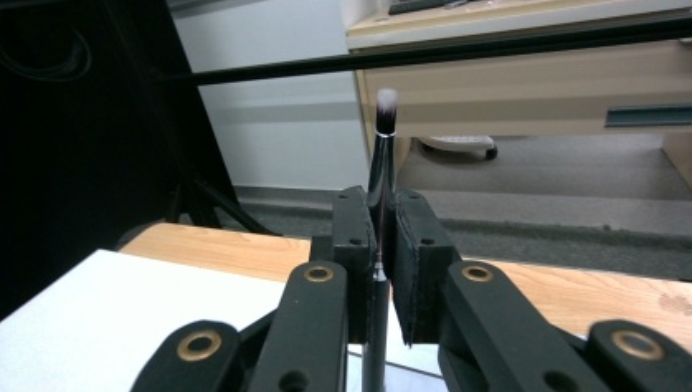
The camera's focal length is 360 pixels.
Is pixel x=443, y=78 nearer the camera than pixel x=658, y=296, or is it the reverse?
Answer:
Pixel x=658, y=296 sits closer.
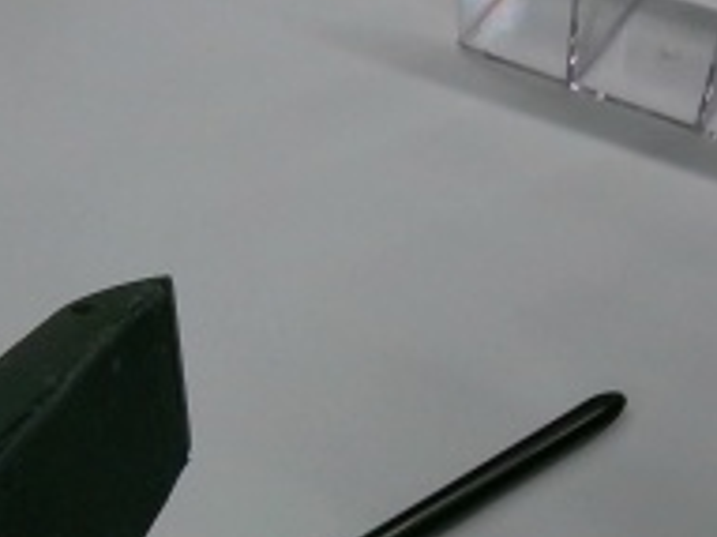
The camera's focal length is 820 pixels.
Is pixel x=155, y=362 nearer the camera than pixel x=583, y=396, or is it the reverse?
Answer:
Pixel x=155, y=362 sits closer.
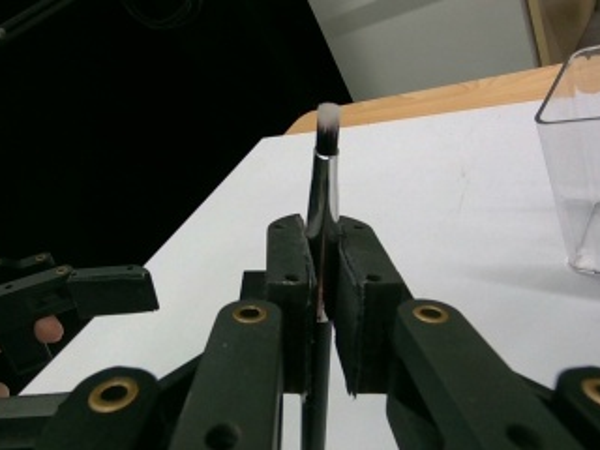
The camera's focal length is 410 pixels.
Is pixel x=477, y=119 nearer the camera than pixel x=497, y=64, or is it the reverse?
Answer:
Pixel x=477, y=119 sits closer.
